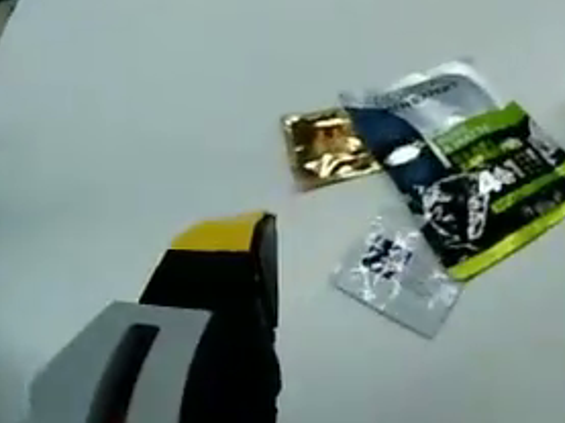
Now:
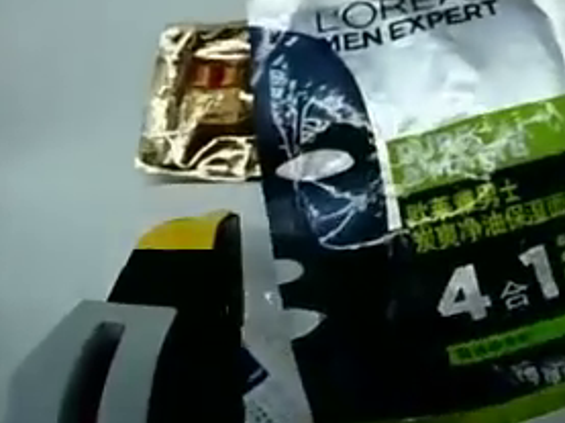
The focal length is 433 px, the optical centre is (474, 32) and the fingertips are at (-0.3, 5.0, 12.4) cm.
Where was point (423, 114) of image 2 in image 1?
[442, 126]
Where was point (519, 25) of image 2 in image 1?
[468, 89]
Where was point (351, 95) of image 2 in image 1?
[407, 126]
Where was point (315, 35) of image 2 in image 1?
[377, 107]
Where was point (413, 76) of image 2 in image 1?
[432, 115]
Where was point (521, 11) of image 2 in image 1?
[467, 84]
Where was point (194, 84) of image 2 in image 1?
[317, 139]
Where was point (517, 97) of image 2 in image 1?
[478, 112]
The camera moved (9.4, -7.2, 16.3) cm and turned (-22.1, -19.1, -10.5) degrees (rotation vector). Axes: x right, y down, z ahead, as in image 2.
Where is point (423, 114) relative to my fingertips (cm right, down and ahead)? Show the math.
Same point in image 1: (442, 126)
Lens distortion: small
Without the rotation = (442, 126) rotated by (22.1, 19.1, 10.5) degrees = (588, -37)
Parallax in x = 588 - 423 = 165 px
Pixels from centre = 588 - 474 = 114 px
Depth = (focal length × move right - pixels from centre × move ahead) / parallax = (433 × 9.4 - 114 × 16.3) / 165 = (4070.2 - 1858.2) / 165 = 2212 / 165 = 13.4 cm
Right of the camera = (x - centre x) × depth / focal length = (423 - 474) × 13.4 / 433 = -1.6 cm
Down from the camera = (y - centre y) × depth / focal length = (114 - 32) × 13.4 / 433 = 2.5 cm
Offset = (right, down, depth) - fingertips = (-1.6, 2.5, 13.4) - (-0.3, 5.0, 12.4) = (-1.3, -2.5, 1.0) cm
Between the fingers? no
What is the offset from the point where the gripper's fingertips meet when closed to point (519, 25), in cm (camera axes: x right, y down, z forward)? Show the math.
Same point in image 1: (468, 89)
Lens distortion: small
Without the rotation = (468, 89) rotated by (22.1, 19.1, 10.5) degrees = (625, -71)
Parallax in x = 625 - 519 = 106 px
Pixels from centre = 625 - 474 = 151 px
Depth = (focal length × move right - pixels from centre × move ahead) / parallax = (433 × 9.4 - 151 × 16.3) / 106 = (4070.2 - 2461.3) / 106 = 1608.9 / 106 = 15.2 cm
Right of the camera = (x - centre x) × depth / focal length = (519 - 474) × 15.2 / 433 = 1.6 cm
Down from the camera = (y - centre y) × depth / focal length = (25 - 32) × 15.2 / 433 = -0.2 cm
Offset = (right, down, depth) - fingertips = (1.6, -0.2, 15.2) - (-0.3, 5.0, 12.4) = (1.9, -5.2, 2.8) cm
Between the fingers? no
